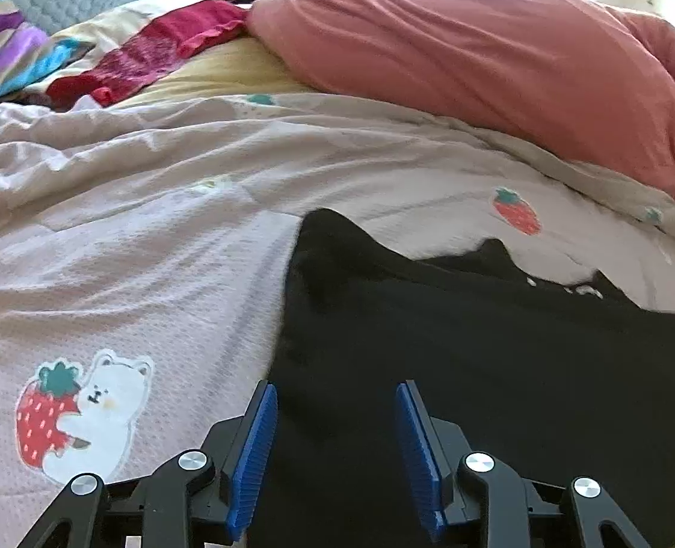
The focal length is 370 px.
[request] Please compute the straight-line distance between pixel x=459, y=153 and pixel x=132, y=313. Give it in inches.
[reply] 14.7 in or so.
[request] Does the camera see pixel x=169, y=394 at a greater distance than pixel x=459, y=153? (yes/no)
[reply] No
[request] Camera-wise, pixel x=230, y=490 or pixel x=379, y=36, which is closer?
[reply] Pixel x=230, y=490 is nearer.
